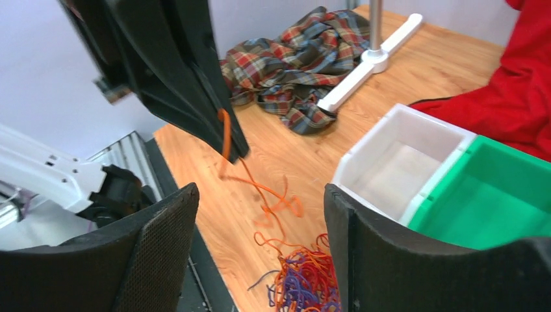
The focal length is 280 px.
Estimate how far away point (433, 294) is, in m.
0.053
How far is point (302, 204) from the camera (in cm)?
46.8
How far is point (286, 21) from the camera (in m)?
0.763
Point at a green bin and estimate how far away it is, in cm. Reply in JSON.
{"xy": [485, 208], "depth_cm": 38.4}
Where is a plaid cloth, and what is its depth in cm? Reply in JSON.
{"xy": [282, 71], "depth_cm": 60.2}
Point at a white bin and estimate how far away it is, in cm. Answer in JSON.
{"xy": [393, 168], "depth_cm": 46.3}
